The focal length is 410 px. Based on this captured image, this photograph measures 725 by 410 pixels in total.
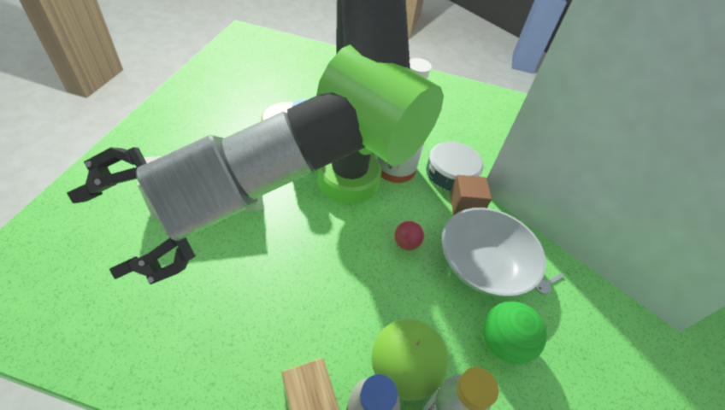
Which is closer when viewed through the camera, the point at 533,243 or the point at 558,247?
the point at 533,243

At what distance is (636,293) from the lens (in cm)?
53.5

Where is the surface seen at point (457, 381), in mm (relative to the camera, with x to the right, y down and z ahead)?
(77, 142, 330)

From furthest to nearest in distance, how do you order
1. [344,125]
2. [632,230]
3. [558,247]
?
[558,247] → [632,230] → [344,125]

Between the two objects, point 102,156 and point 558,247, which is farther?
point 558,247

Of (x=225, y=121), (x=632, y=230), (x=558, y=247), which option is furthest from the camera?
(x=225, y=121)

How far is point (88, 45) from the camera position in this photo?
6.185 ft

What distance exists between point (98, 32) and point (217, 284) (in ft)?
6.536

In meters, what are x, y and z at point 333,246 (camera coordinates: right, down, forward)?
(-0.039, 0.055, 0.546)

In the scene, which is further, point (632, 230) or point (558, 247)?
point (558, 247)

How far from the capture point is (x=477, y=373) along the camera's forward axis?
0.325 m

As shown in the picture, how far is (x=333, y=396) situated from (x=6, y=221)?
167.6 cm

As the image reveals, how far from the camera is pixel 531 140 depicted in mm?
535

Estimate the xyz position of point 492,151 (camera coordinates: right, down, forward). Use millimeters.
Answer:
(223, -92, 706)

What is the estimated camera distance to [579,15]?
1.389ft

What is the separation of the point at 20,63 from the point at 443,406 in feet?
8.710

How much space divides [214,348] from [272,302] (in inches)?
3.10

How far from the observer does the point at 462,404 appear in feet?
1.053

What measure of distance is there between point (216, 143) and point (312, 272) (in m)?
0.249

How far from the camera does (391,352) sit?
1.295ft

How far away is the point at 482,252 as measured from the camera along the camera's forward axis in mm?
560

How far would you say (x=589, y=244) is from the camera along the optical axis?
0.549 metres

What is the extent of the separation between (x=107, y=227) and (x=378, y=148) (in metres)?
0.410
